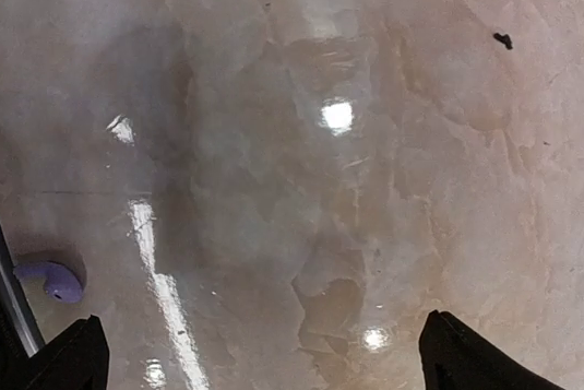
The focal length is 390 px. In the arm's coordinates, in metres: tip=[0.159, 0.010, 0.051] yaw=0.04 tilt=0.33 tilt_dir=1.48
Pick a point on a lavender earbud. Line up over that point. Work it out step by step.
Lavender earbud: at (63, 286)
Spot straight below the gripper: (255, 268)
Offset right in the image ≈ -0.077 m
Offset up in the image ≈ -0.007 m
Image right, in the arm's axes = (cos(yaw), sin(yaw)) = (cos(0.04), sin(0.04)) = (0.999, 0.040)
Image up, in the arm's axes = (-sin(yaw), cos(yaw)) = (-0.040, 0.999)
Move = offset right × image right + offset up × image up = -0.077 × (0.999, 0.040) + (-0.007) × (-0.040, 0.999) = (-0.077, -0.010) m
Goal = tip + move = (0.159, 0.010) + (-0.077, -0.010) = (0.082, 0.000) m
Distance to move = √((-0.077)² + (-0.010)²) = 0.078 m
Lined up already (within 0.02 m)? 0.078 ≥ 0.02, so no
